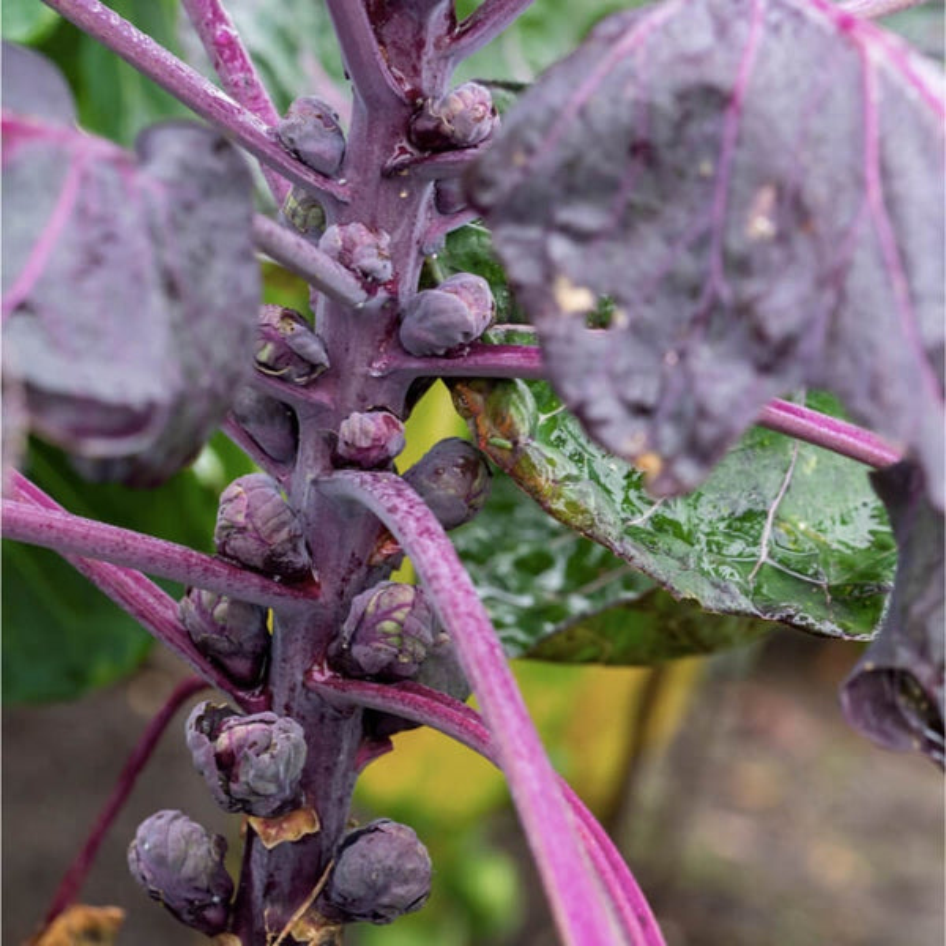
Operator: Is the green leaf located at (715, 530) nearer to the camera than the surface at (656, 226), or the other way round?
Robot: the surface at (656, 226)
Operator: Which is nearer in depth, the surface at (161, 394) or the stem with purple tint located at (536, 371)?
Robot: the surface at (161, 394)
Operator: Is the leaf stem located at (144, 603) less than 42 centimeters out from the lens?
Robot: no
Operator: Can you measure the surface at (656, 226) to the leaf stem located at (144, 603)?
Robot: 19 centimeters
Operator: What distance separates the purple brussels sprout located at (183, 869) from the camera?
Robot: 54 centimeters
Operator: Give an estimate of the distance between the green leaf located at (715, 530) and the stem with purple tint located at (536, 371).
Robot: 10 centimeters
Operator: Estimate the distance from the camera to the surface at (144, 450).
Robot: 42 centimeters
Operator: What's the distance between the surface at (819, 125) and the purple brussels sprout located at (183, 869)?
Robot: 26 centimeters
